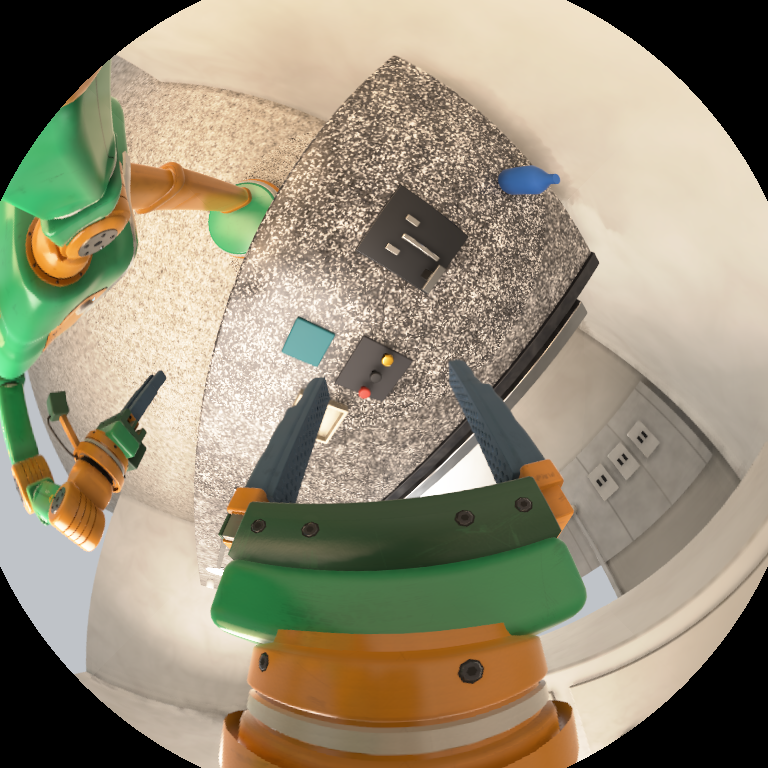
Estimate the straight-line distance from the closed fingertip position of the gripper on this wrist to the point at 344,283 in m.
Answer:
0.375

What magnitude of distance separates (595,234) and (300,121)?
4.610 ft

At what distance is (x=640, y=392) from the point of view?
39.90 inches

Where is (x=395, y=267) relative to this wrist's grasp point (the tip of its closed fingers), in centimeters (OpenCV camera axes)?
(2.0, -22.7, 30.2)

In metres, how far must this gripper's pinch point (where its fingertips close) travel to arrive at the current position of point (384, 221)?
0.388

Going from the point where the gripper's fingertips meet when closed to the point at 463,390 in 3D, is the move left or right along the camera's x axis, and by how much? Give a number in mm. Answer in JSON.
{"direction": "right", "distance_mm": 40}

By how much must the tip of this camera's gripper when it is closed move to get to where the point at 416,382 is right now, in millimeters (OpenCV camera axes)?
(81, -1, 485)

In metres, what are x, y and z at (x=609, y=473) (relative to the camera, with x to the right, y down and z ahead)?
(1.353, 0.537, 1.049)

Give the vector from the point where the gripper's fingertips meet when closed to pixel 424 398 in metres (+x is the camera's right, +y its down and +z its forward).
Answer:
(0.108, 0.042, 0.522)

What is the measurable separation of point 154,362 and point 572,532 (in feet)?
9.795

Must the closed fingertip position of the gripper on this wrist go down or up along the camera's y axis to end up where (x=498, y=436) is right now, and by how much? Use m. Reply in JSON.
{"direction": "down", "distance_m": 0.023}

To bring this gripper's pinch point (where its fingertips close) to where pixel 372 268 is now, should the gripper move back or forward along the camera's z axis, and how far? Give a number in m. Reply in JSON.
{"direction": "forward", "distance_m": 0.302}

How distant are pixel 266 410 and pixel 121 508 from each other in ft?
12.524

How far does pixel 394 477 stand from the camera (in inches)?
34.75

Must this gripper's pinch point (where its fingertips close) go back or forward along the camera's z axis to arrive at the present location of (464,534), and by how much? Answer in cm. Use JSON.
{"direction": "back", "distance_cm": 12.0}

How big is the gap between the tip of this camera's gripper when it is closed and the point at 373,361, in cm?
42.0

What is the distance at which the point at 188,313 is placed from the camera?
1198 millimetres

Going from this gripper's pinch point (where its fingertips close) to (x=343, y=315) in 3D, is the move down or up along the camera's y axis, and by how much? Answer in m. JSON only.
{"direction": "up", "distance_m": 0.140}

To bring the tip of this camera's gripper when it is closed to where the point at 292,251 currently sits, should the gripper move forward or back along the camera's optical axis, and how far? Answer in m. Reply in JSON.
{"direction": "forward", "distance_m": 0.250}

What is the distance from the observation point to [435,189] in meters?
0.393
